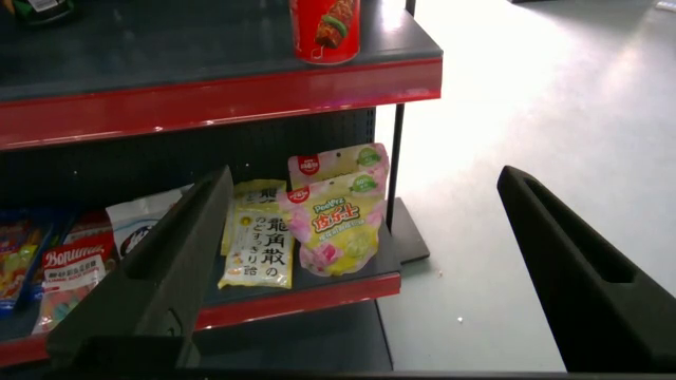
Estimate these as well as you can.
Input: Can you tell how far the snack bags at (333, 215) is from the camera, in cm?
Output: 57 centimetres
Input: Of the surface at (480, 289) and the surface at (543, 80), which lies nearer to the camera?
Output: the surface at (480, 289)
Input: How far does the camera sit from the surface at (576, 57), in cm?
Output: 234 centimetres
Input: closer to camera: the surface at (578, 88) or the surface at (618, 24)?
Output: the surface at (578, 88)
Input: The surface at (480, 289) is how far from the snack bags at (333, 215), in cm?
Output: 90 centimetres
